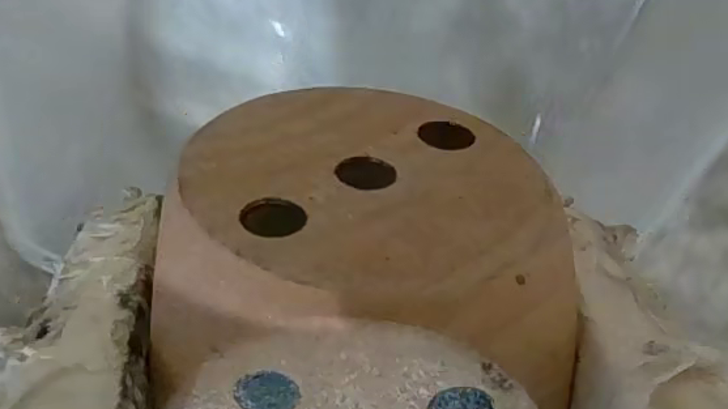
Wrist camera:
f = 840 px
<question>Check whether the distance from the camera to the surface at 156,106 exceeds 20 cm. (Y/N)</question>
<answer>Y</answer>
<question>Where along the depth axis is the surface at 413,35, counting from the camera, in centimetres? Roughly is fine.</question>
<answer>roughly 29 cm</answer>
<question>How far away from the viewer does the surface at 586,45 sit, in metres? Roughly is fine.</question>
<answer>roughly 0.27 m</answer>
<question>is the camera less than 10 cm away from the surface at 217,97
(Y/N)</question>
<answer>N</answer>
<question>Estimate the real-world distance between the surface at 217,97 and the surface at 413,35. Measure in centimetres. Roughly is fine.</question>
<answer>roughly 9 cm</answer>
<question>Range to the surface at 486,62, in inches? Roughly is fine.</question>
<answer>roughly 11 in</answer>
